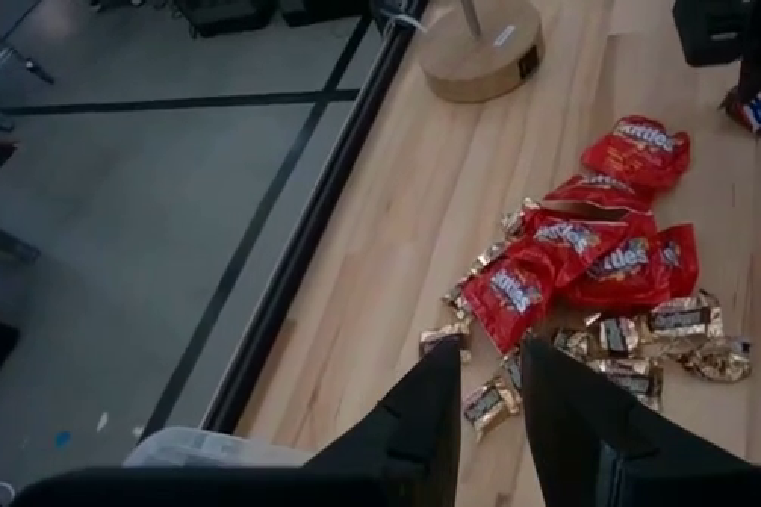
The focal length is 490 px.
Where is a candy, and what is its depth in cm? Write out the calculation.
Pixel: (642, 153)
Edge pixels: (603, 138), (685, 168)
Size in the image = √((685 - 603)² + (168 - 138)²) = 87 px
True size ≈ 7.3 cm
Distance from the camera = focal length · true size / size in the image = 490 · 7.3 / 87 = 41.1 cm
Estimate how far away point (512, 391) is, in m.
0.357
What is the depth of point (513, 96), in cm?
52.3
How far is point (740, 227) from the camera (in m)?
0.374
